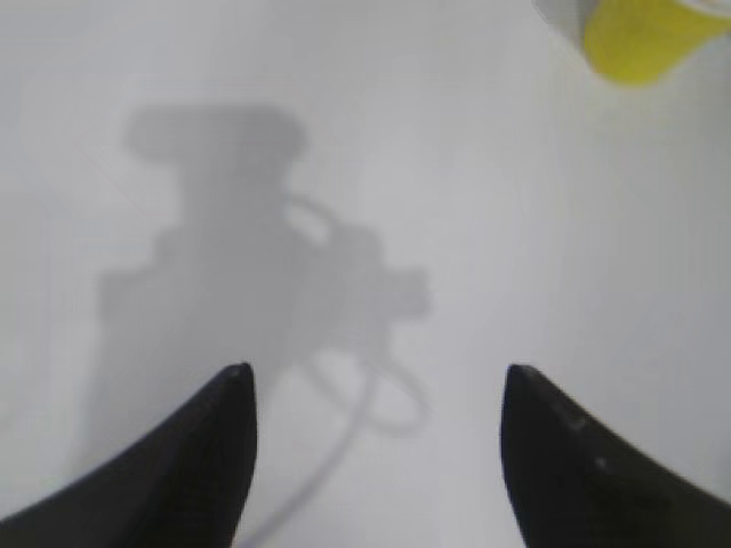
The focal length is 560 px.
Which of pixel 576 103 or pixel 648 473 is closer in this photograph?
pixel 648 473

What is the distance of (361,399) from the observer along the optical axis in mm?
252

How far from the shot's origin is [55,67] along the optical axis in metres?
0.282

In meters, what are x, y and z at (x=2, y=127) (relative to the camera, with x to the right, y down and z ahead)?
(-0.176, -0.062, 0.274)

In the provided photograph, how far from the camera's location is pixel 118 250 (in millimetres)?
263

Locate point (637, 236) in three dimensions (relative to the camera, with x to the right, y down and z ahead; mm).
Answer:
(131, -9, 272)

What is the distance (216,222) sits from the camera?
0.267 m

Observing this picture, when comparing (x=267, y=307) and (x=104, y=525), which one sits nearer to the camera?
(x=104, y=525)

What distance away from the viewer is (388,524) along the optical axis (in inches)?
9.48

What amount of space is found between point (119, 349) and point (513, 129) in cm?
21.4

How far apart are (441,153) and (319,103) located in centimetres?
6.6

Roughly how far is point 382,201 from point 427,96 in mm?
61

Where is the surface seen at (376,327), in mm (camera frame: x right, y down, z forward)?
(5, 33, 259)

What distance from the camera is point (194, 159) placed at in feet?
0.898

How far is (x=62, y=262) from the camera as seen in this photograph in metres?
0.261

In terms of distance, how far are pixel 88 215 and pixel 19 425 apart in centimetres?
9.7

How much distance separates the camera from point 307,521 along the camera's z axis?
0.240 metres

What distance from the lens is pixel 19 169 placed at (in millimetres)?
270

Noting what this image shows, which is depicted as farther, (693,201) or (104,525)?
(693,201)

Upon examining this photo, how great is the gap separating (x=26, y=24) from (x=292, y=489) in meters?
0.262
